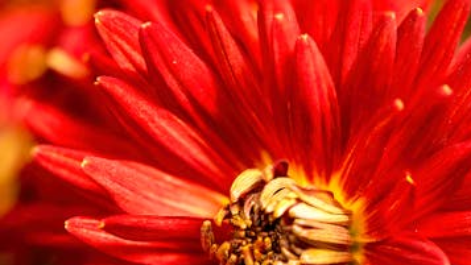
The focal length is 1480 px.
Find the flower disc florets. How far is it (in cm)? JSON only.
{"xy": [280, 244], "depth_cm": 22.3}
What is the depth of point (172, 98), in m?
0.225
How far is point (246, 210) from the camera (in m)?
0.224
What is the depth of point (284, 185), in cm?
22.7
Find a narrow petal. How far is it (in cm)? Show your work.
Position in the image: (152, 190)
Endpoints: (83, 168), (218, 208)
Apparent span = √((218 − 83)² + (208 − 168)²) = 141 px
True span ≈ 2.2 cm
Distance = focal length × true span / apparent span = 1480 × 2.2 / 141 = 23.1 cm
